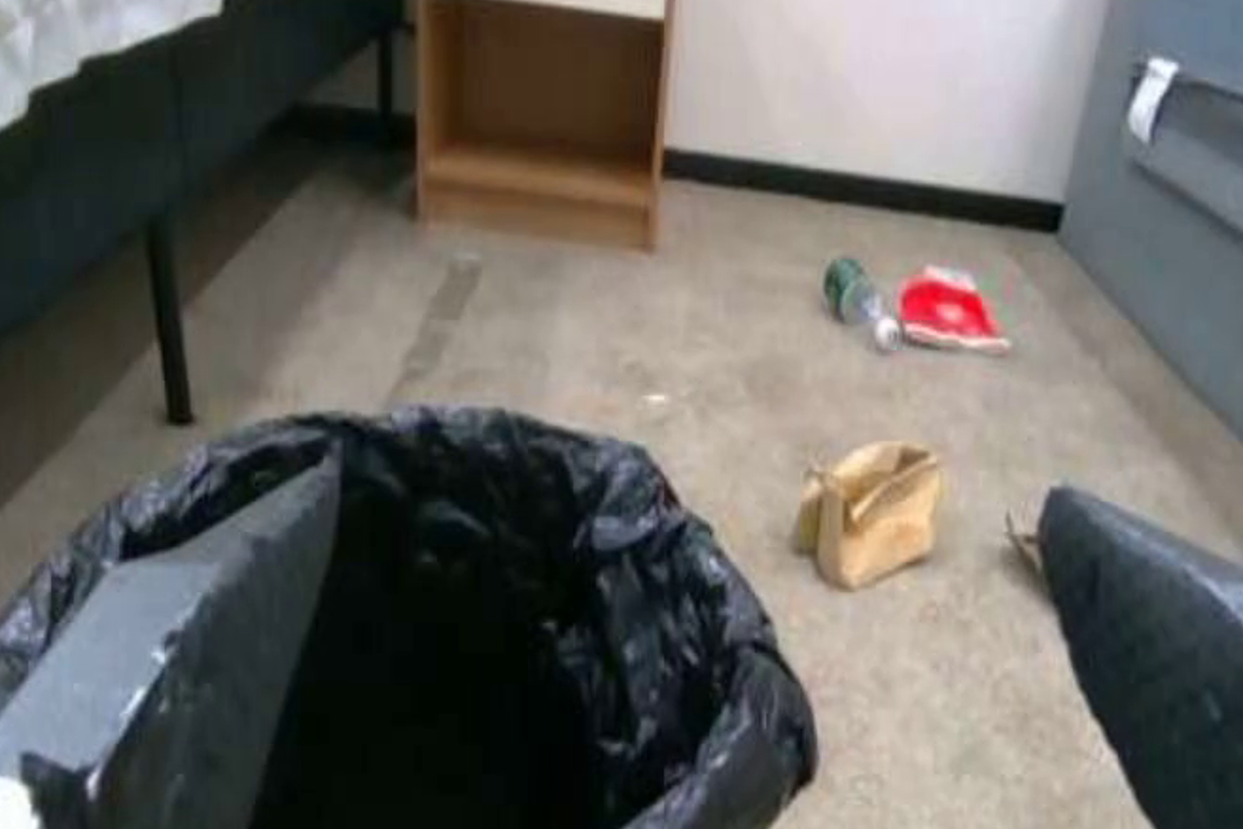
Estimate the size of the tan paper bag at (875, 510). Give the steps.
Physical size ≈ 16.8 cm
Endpoints: (795, 546), (942, 481)
Size in pixels = √((942 − 795)² + (546 − 481)²) = 161 px
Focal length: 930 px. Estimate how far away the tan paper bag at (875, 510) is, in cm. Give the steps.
Depth = focal length × physical size ÷ size in pixels = 930 × 16.8 ÷ 161 = 97.0 cm
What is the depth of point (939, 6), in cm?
173.2
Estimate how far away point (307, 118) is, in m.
1.834
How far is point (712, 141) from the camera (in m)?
1.830
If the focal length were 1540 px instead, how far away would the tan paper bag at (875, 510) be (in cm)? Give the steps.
Depth = focal length × physical size ÷ size in pixels = 1540 × 16.8 ÷ 161 = 160.7 cm
